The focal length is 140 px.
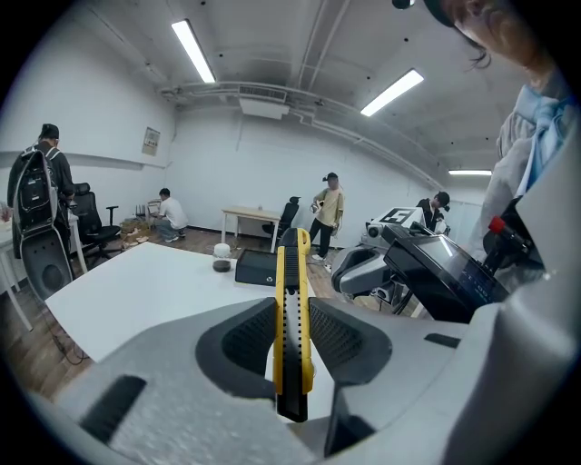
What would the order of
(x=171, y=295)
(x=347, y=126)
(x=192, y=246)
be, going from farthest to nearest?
(x=347, y=126), (x=192, y=246), (x=171, y=295)

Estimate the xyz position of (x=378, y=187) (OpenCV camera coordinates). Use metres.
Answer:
(2.397, -1.205, 3.287)

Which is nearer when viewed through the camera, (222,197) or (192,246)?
(192,246)

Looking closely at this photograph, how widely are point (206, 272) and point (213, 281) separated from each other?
63mm

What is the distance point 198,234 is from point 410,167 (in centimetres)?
569.5

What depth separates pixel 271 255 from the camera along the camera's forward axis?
575mm

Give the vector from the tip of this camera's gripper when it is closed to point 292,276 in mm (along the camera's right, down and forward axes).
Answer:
(-6, -13, 10)

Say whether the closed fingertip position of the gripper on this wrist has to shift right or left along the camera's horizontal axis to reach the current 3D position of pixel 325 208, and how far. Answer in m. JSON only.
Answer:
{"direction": "right", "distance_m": 0.661}

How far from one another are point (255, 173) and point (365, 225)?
312.9 centimetres

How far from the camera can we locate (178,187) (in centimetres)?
270.1

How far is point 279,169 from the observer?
2934 millimetres

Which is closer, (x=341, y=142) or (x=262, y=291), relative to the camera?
(x=262, y=291)

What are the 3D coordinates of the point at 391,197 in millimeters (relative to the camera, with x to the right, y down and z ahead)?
(2949, -991, 3406)

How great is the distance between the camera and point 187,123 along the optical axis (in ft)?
7.682

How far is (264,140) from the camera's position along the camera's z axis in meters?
2.727

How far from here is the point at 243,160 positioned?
2.792m

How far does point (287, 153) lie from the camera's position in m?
2.864

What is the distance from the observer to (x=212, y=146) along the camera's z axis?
2610 mm

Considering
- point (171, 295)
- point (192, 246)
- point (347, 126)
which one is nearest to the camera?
point (171, 295)

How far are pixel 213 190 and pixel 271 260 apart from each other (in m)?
3.078

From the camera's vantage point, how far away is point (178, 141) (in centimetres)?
241.7

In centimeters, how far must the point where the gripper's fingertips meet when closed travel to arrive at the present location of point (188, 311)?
37.7

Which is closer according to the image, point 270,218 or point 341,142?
point 270,218

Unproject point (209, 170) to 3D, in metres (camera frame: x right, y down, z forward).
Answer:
(-1.871, -1.413, 2.735)

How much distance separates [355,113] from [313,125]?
1.127 metres

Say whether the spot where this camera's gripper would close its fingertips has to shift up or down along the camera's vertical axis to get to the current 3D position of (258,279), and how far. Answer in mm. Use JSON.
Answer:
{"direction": "down", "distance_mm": 115}

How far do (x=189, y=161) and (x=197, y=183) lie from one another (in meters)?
0.590
